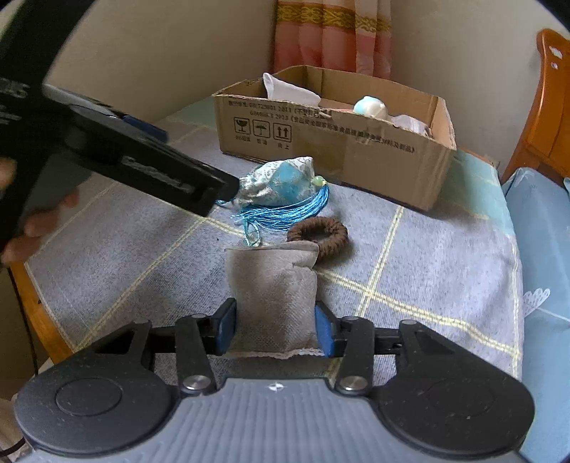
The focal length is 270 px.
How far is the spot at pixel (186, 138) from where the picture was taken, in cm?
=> 34.3 cm.
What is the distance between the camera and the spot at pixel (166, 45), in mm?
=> 350 mm.
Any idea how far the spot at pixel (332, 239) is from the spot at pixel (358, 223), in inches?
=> 1.9 in.
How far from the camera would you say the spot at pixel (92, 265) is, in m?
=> 0.196 m.
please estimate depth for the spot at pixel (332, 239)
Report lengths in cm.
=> 20.1 cm.
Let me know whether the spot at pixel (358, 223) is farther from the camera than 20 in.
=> No.
